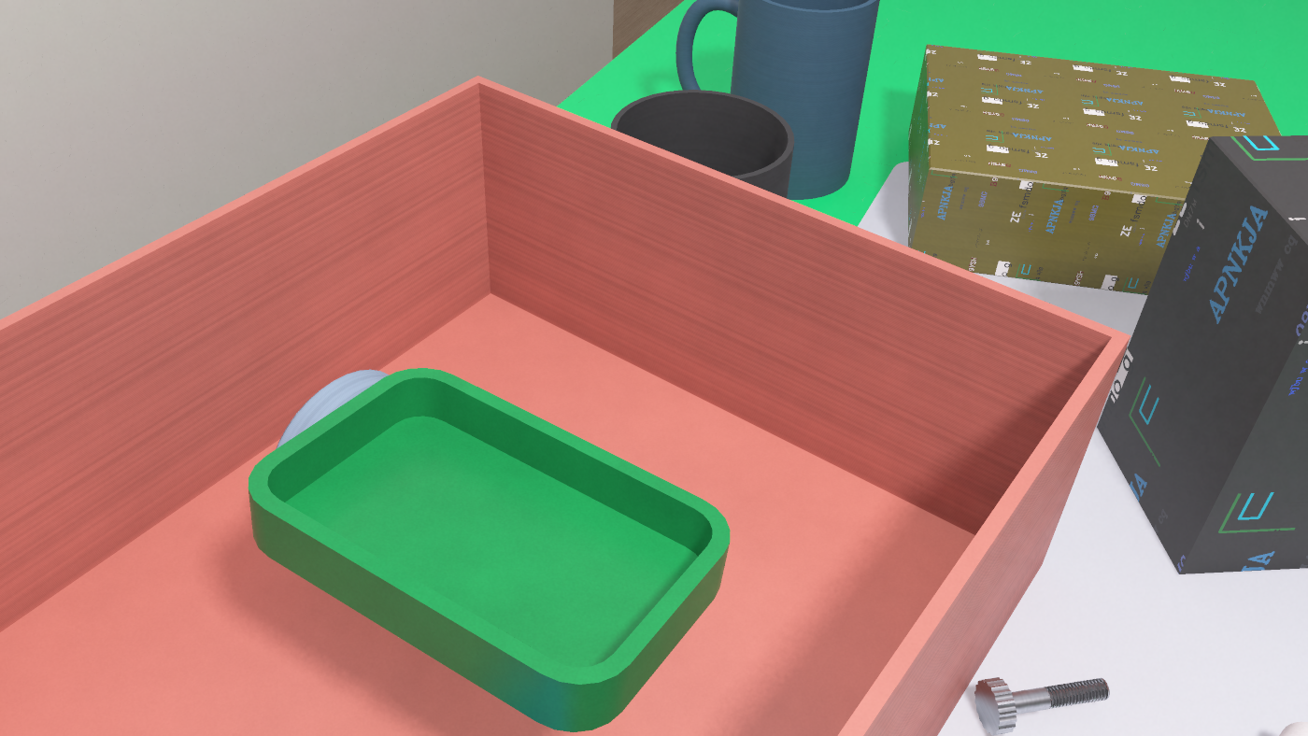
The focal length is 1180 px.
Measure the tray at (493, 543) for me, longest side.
About 5.3 inches.

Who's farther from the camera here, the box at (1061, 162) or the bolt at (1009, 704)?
The box.

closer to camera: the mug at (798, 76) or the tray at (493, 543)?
The tray.

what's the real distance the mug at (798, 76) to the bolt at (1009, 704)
About 14.3 inches.

